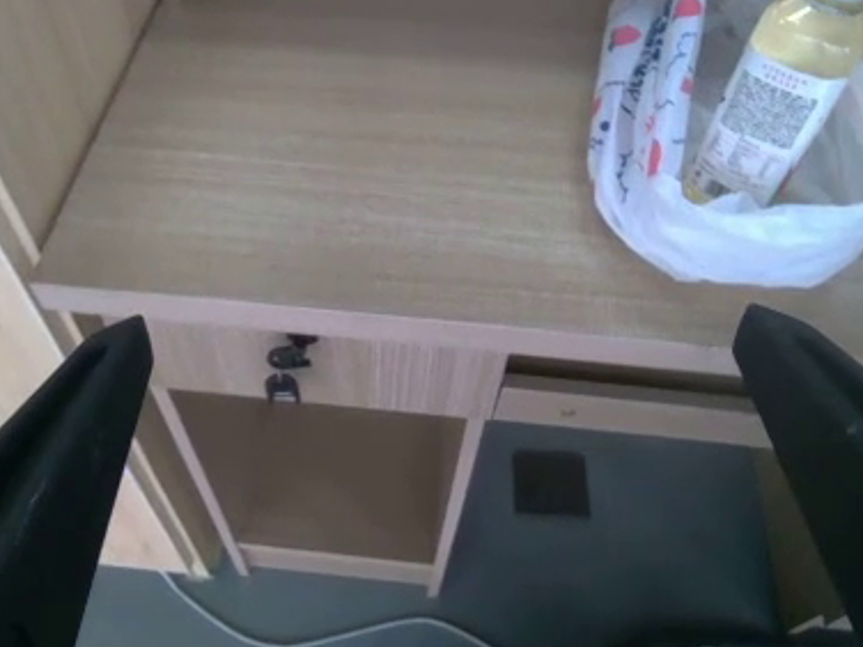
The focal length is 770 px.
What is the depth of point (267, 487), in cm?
105.1
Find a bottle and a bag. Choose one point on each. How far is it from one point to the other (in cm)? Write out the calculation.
Bottle: pixel (815, 30), depth ≈ 41.5 cm
Bag: pixel (728, 242), depth ≈ 43.4 cm
Offset in the image plane ≈ 12.1 cm
Depth offset = 43.4 - 41.5 = 1.9 cm
Total distance = √(offset in the image plane² + depth offset²) = √(12.1² + 1.9²) = 12.2 cm
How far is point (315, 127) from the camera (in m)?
0.574
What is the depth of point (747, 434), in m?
0.587
